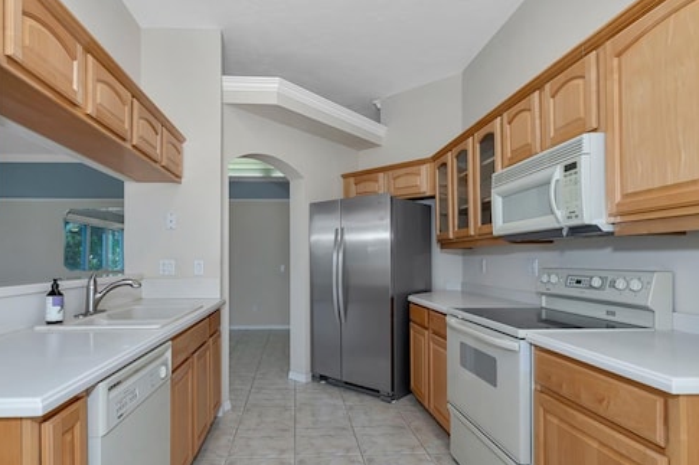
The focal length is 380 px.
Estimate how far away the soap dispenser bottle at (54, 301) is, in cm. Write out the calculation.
Opposite edges: (54, 278), (54, 324)
Actual size ≈ 21.2 cm
Size in the image = 324 - 278 = 46 px
Depth = focal length · actual size / size in the image = 380 · 21.2 / 46 = 175.1 cm
